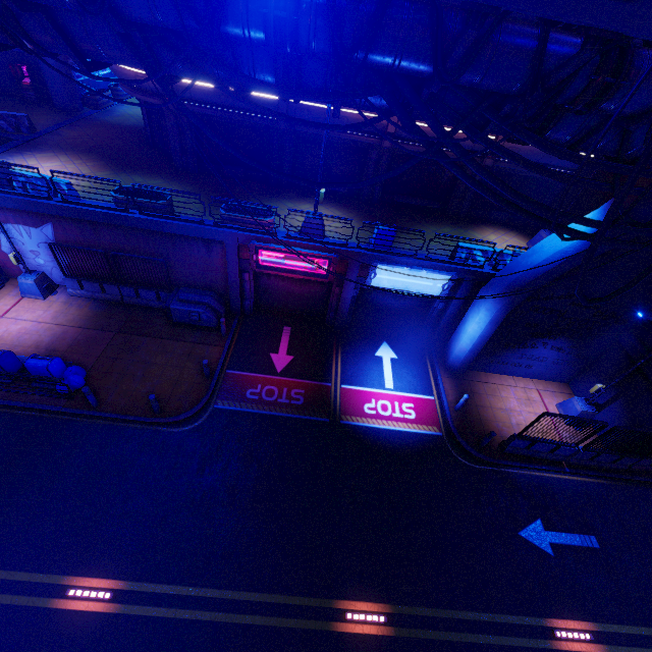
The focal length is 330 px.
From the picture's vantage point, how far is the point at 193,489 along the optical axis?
1087 centimetres

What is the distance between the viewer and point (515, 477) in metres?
12.8

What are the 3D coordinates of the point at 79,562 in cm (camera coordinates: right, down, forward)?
(-691, 665, 916)

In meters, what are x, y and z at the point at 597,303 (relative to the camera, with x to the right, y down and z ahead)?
(3.20, -0.27, 3.85)

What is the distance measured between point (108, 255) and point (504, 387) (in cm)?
1959

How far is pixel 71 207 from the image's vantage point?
42.7ft

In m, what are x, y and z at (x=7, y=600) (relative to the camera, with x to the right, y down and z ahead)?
(-8.23, 7.10, 8.43)

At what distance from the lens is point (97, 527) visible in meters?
9.78

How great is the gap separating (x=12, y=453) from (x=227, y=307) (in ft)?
31.2

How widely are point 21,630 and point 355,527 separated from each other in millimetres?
8980

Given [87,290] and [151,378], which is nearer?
[151,378]

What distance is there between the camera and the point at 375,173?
1736 centimetres

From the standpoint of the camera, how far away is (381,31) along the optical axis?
4742mm

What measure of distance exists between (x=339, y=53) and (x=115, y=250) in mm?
13651

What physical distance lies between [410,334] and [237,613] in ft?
44.1

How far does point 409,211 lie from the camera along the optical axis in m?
18.1

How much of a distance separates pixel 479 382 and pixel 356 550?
950 centimetres

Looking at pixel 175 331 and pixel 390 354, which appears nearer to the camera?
pixel 175 331

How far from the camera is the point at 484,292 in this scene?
1357 centimetres

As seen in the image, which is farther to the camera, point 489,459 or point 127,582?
point 489,459

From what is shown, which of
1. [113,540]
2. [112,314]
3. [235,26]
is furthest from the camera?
[112,314]

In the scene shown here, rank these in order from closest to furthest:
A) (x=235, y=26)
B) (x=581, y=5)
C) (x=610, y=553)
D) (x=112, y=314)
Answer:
(x=581, y=5), (x=235, y=26), (x=610, y=553), (x=112, y=314)

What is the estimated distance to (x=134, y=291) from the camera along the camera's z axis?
15.6 meters
